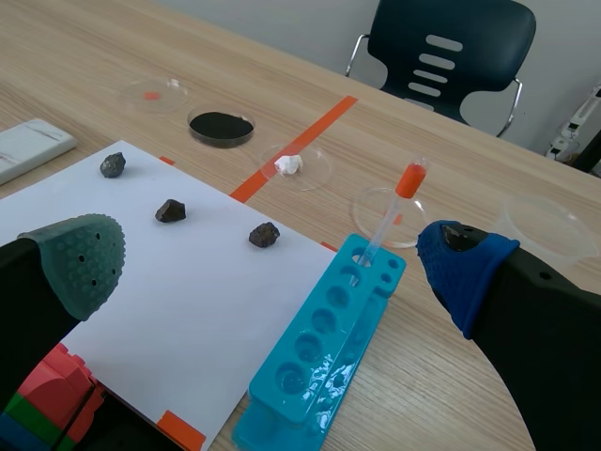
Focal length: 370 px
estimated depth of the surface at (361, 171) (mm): 478
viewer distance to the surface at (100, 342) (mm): 275
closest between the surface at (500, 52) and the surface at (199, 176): surface at (199, 176)
